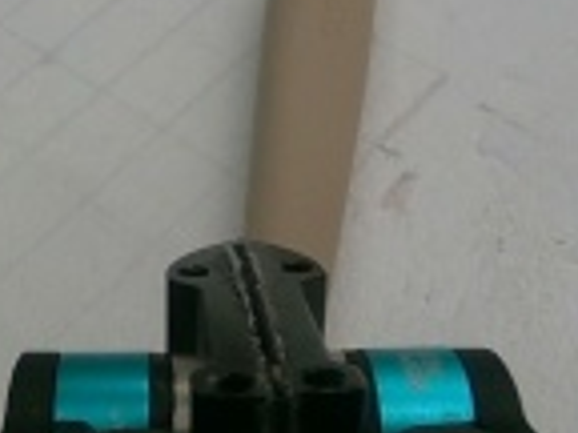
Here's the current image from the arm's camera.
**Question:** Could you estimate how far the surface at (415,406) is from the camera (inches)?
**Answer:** 3.2 in

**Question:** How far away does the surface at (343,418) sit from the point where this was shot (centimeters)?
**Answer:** 7.7 cm

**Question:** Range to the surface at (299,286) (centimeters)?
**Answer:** 9.8 cm

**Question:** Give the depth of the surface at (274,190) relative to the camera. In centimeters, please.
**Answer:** 17.1 cm

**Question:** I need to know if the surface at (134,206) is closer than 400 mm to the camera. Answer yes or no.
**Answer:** Yes

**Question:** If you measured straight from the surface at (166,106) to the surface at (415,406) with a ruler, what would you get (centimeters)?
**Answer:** 12.7 cm

